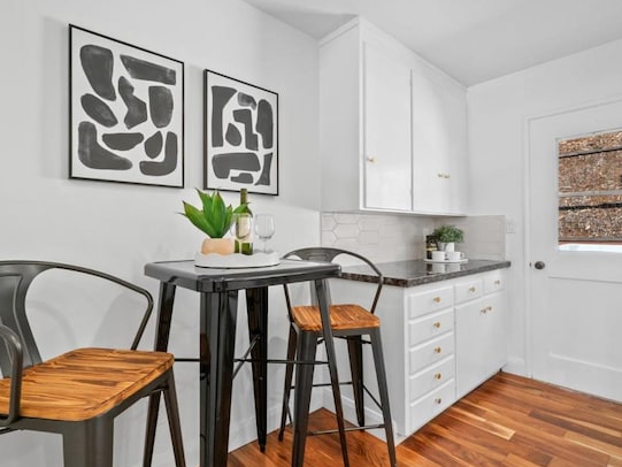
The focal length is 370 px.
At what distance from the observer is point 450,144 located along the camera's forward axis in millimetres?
3027

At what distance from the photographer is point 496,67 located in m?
2.91

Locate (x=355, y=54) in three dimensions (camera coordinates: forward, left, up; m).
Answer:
(2.24, -0.27, 1.07)

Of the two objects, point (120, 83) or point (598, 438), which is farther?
point (598, 438)

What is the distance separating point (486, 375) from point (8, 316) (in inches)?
111

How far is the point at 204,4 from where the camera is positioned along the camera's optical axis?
74.0 inches

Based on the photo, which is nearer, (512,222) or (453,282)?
(453,282)

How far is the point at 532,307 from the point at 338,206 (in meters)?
1.83

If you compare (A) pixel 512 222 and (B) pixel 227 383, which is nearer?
(B) pixel 227 383

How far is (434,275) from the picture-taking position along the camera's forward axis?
2.17 meters

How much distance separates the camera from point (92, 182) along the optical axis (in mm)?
1519

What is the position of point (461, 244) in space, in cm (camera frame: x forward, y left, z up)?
(334, -133, -10)

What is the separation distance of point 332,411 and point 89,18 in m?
2.45

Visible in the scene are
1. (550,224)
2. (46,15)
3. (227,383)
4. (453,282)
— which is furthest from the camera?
(550,224)

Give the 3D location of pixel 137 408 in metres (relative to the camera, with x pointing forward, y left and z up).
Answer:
(1.66, 0.77, -0.78)

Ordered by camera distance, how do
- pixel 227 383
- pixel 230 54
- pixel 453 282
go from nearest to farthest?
pixel 227 383 → pixel 230 54 → pixel 453 282

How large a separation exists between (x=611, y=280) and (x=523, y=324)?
67 centimetres

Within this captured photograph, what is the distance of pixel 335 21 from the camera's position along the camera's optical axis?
2.24 metres

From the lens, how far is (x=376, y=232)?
285cm

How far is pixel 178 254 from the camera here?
5.86ft

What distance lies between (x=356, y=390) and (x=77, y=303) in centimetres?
147

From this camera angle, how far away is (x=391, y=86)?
2.44 meters

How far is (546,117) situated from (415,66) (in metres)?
1.11
